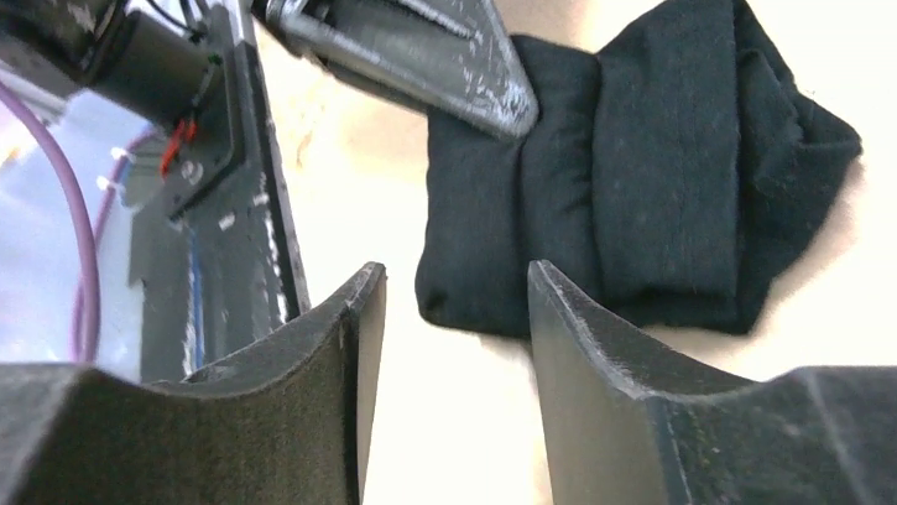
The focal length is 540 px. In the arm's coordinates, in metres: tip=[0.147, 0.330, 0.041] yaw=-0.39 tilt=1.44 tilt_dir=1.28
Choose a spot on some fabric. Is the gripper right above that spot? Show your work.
Fabric: pixel (663, 188)
Spot straight below the gripper: (492, 290)
Gap right in the picture ≈ 0.054 m
Gap up in the picture ≈ 0.017 m
Picture right, in the arm's axes = (cos(yaw), sin(yaw)) = (cos(-0.39), sin(-0.39)) = (0.925, -0.380)
Picture up, in the arm's axes = (-sin(yaw), cos(yaw)) = (0.380, 0.925)
Move = gap right × picture right + gap up × picture up = 0.054 × (0.925, -0.380) + 0.017 × (0.380, 0.925) = (0.056, -0.005) m
Goal = tip + move = (0.147, 0.330) + (0.056, -0.005) = (0.203, 0.325) m
Length of the move = √(0.056² + (-0.005)²) = 0.056 m
Lined up (within 0.02 m)? 0.056 ≥ 0.02, so no
